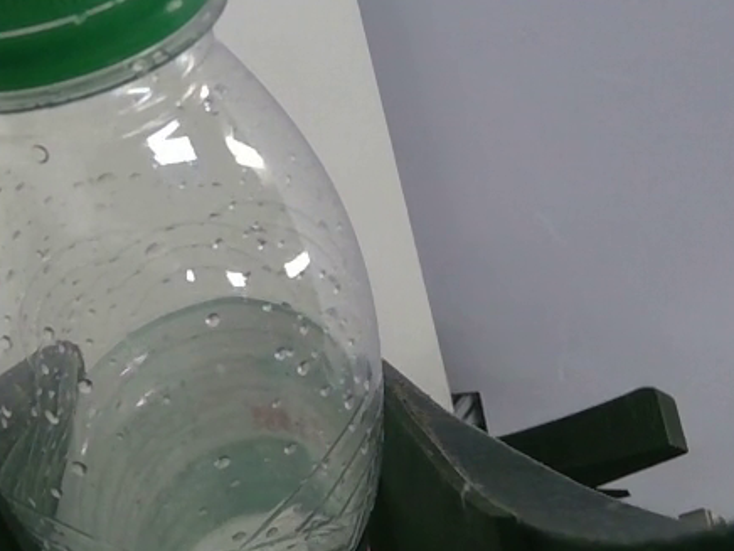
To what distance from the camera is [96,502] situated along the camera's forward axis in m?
0.093

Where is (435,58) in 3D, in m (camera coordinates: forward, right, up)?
(0.745, 0.064, 0.214)

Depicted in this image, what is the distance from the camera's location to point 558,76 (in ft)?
2.314

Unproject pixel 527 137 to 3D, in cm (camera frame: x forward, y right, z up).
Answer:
(73.3, 14.8, 13.1)

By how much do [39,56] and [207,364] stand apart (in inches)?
1.70

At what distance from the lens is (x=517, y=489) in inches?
3.23

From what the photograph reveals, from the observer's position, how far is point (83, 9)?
0.224 feet

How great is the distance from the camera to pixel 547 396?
0.806 metres

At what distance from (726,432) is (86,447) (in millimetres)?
759

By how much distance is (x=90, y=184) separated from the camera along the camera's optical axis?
3.25 inches

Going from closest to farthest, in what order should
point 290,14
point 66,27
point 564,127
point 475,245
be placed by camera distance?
point 66,27, point 290,14, point 564,127, point 475,245

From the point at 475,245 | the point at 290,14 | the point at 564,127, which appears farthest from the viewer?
the point at 475,245

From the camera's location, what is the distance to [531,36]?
2.311 feet

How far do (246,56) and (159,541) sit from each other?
518 mm

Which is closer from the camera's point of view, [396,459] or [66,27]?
[66,27]

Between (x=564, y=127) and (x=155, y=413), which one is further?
(x=564, y=127)

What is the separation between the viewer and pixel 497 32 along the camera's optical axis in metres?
0.715

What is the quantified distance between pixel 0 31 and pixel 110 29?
1.1cm

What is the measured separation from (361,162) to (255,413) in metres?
0.625

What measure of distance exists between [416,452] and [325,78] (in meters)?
0.607

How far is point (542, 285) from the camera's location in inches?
30.37

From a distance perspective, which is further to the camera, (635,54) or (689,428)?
(689,428)

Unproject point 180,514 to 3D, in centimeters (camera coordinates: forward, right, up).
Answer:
(9.6, -2.5, -3.2)
